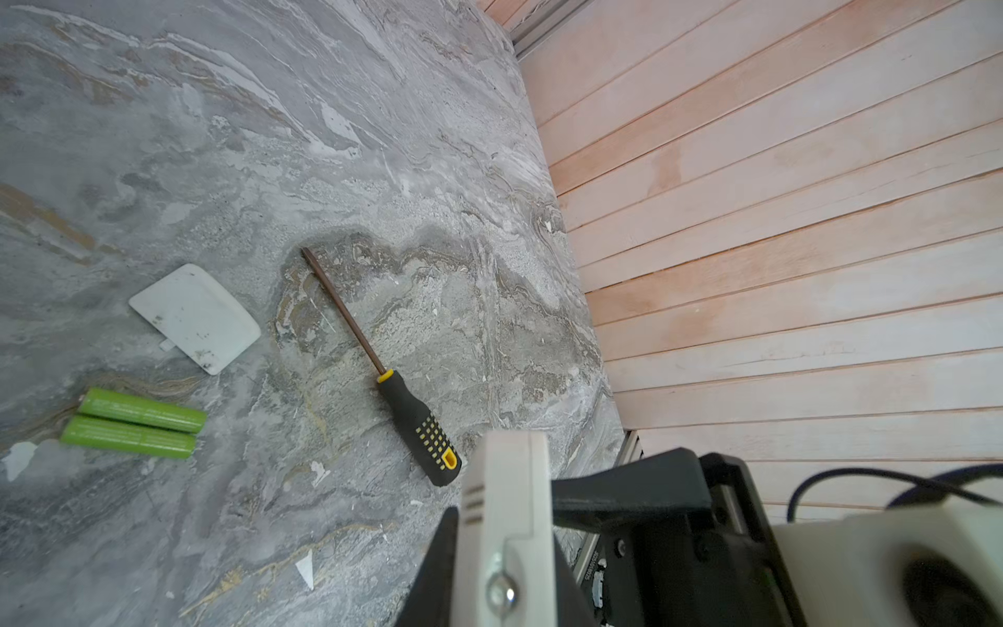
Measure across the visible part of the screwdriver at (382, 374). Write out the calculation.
Physical span ≈ 18.8 cm
Opposite edges: (301, 250), (452, 479)
Span in the image = √((452 - 301)² + (479 - 250)²) = 274 px
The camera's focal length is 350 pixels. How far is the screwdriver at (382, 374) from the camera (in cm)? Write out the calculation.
Depth = focal length · physical span / span in the image = 350 · 18.8 / 274 = 24.0 cm
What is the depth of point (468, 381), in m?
0.345
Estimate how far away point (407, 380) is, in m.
0.287
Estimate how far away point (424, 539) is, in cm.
27.2
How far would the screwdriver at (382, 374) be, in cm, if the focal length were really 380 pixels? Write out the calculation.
Depth = focal length · physical span / span in the image = 380 · 18.8 / 274 = 26.1 cm
